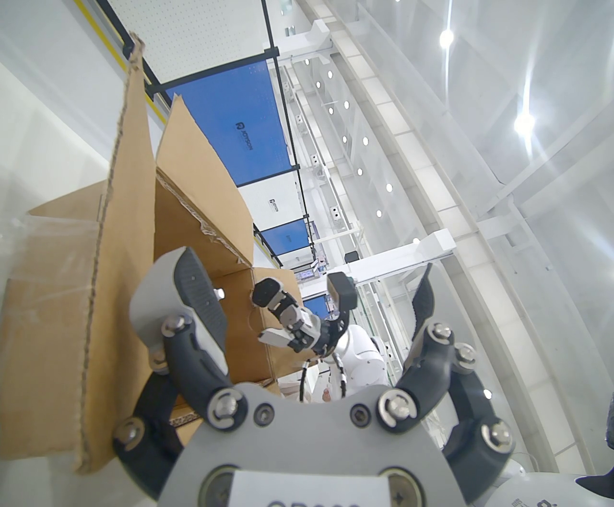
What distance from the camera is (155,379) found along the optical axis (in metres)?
0.078

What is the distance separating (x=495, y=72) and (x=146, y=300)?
18.542 ft

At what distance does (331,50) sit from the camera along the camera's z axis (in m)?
6.591

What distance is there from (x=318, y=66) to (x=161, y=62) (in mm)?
8036

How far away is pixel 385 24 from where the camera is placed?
5.227 meters

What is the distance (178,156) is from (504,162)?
17.892 feet

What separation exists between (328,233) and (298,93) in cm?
513.3

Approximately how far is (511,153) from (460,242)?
1804 mm

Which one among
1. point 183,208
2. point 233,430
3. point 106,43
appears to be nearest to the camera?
point 233,430

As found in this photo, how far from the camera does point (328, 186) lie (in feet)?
25.156

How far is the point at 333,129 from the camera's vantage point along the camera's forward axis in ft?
26.336

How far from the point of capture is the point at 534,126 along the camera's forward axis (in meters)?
3.376

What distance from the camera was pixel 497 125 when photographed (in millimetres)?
3903

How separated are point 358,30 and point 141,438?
8781mm

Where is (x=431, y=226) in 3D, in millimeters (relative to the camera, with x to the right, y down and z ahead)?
(2771, -634, 5323)

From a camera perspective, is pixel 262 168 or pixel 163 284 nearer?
pixel 163 284

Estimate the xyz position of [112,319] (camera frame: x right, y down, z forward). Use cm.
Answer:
(-7.8, 2.6, 8.6)

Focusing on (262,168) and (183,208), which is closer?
(183,208)

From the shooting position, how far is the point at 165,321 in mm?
76

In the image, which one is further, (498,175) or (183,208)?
(498,175)

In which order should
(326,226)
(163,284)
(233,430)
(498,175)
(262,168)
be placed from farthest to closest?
1. (326,226)
2. (498,175)
3. (262,168)
4. (163,284)
5. (233,430)

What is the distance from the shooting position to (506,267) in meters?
4.342

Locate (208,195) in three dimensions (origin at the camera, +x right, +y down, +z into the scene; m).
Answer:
(-0.151, -0.084, 0.328)
